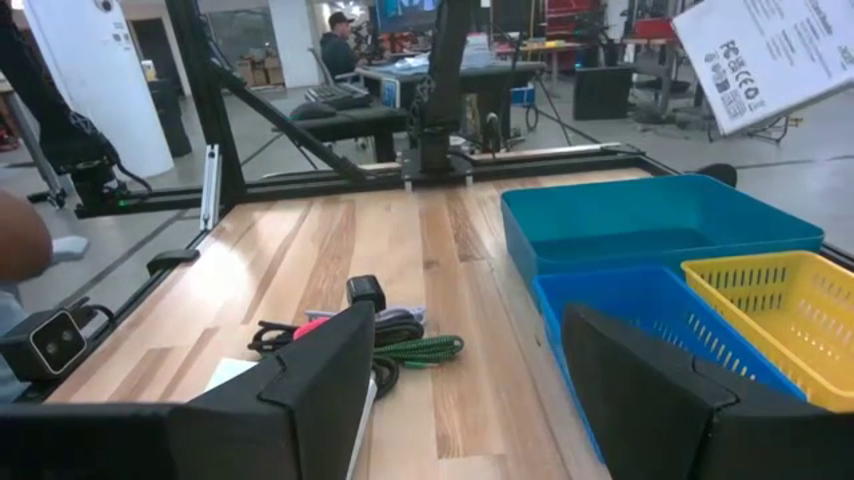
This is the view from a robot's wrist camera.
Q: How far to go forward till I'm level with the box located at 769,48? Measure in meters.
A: Roughly 0.170 meters.
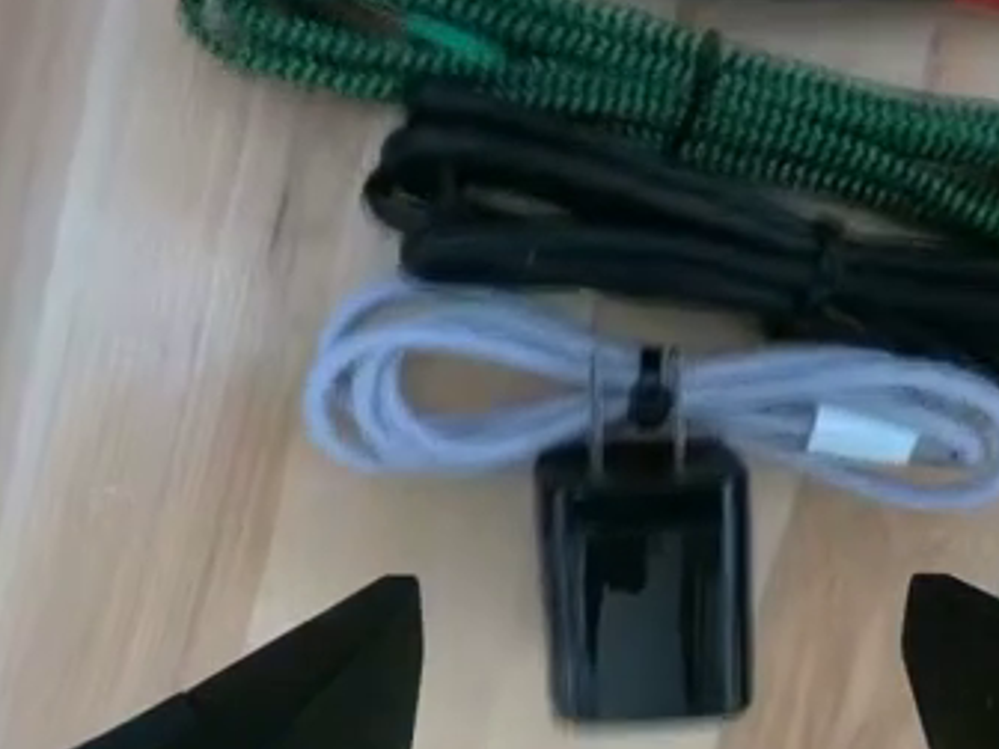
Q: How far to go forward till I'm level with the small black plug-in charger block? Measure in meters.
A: Roughly 0.033 meters.
